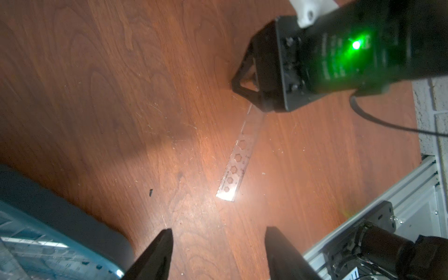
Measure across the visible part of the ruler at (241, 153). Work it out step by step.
Physical size ≈ 2.9 cm
Edges: (232, 150), (250, 156)
Size in pixels = √((250 - 232)² + (156 - 150)²) = 19 px
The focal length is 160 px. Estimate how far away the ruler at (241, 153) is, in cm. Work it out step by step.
Depth = focal length · physical size / size in pixels = 160 · 2.9 / 19 = 24.4 cm
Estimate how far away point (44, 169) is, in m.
0.16
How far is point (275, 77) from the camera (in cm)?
13.4
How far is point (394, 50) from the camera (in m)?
0.09
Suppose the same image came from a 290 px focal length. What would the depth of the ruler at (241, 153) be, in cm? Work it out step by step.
Depth = focal length · physical size / size in pixels = 290 · 2.9 / 19 = 44.3 cm
